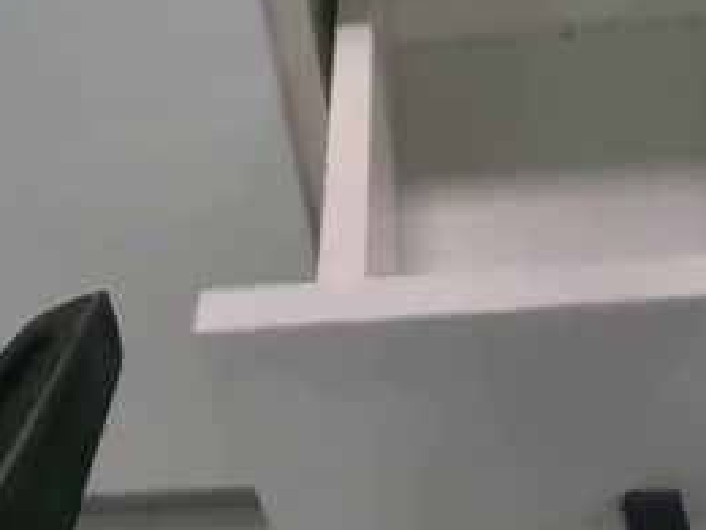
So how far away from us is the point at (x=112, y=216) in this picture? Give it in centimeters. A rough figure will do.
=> 51 centimeters.
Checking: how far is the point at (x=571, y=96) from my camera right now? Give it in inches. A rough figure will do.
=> 24 inches.
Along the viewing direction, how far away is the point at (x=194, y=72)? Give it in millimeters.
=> 445 millimeters.
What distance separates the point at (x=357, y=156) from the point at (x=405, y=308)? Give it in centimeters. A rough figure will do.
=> 14 centimeters.
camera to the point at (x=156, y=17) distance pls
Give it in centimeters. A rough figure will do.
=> 43 centimeters.
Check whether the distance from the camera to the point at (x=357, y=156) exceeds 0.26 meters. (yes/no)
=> Yes.
